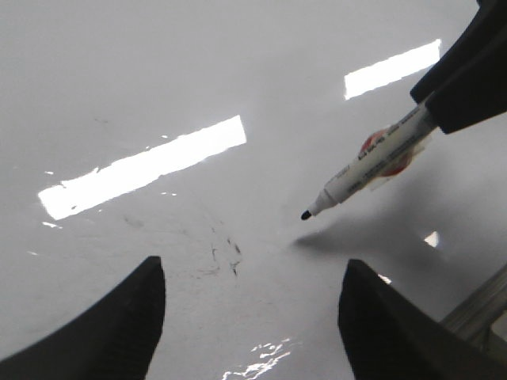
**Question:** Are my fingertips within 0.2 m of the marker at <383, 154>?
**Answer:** Yes.

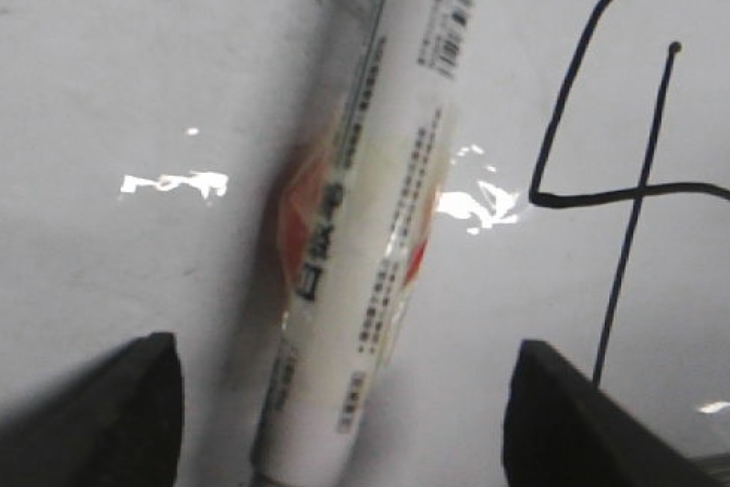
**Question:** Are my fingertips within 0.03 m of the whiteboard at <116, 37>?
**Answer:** No.

